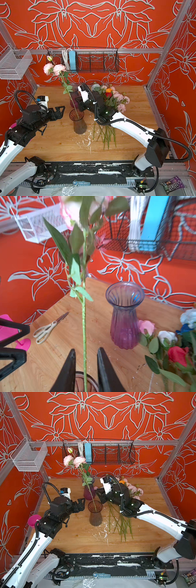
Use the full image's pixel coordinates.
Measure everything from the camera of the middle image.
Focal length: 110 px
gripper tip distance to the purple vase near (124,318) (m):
0.250
